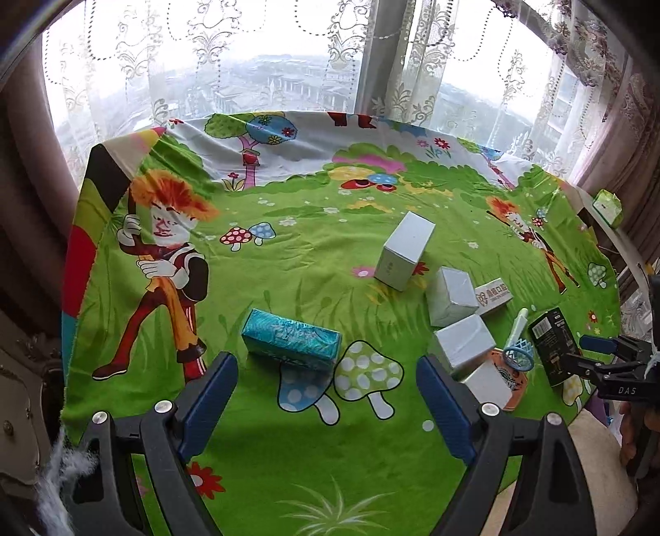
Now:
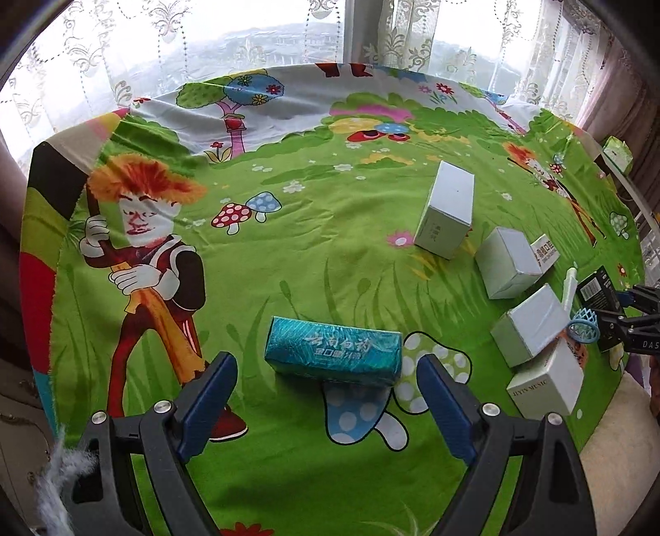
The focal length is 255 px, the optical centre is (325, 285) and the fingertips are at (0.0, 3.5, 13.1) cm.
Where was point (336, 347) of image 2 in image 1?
[291, 334]
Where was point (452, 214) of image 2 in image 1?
[402, 254]
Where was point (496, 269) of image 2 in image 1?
[437, 301]
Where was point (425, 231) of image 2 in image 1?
[381, 266]
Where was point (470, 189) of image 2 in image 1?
[426, 236]
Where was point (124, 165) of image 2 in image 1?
[158, 179]
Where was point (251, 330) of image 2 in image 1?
[236, 321]
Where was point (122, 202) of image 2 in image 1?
[153, 209]
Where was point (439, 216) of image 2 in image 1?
[391, 255]
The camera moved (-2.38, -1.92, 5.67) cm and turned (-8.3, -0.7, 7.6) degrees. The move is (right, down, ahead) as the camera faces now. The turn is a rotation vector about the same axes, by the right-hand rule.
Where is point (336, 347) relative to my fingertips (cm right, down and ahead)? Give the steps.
Match in image 1: (291, 334)
Lens distortion: small
Corrected for the turn = (291, 334) rotated by (8.3, 0.7, -7.6) degrees = (299, 300)
Parallax in y = 300 - 347 = -47 px
Pixels from centre = 300 - 285 = 15 px
Depth = (focal length * move down - pixels from centre * move ahead) / parallax = (255 * (-1.92) - 15 * 5.67) / (-47) = (-489.6 - 85.05) / (-47) = -574.65 / (-47) = 12.2 cm
Right of the camera = (x - centre x) * depth / focal length = (336 - 325) * 12.2 / 255 = 0.5 cm
Down from the camera = (y - centre y) * depth / focal length = (347 - 285) * 12.2 / 255 = 3.0 cm
Offset = (right, down, depth) - fingertips = (0.5, 3.0, 12.2) - (0.0, 3.5, 13.1) = (0.5, -0.5, -0.9) cm
Between the fingers? yes
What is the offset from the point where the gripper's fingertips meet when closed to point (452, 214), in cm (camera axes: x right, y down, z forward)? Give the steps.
Match in image 1: (402, 254)
Lens distortion: too large to triangulate
Depth by eye ≈ 16.0 cm
Right of the camera ≈ 9.0 cm
Down from the camera ≈ -5.1 cm
Offset = (right, down, depth) - fingertips = (9.0, -5.1, 16.0) - (0.0, 3.5, 13.1) = (9.0, -8.6, 2.9) cm
Between the fingers? no
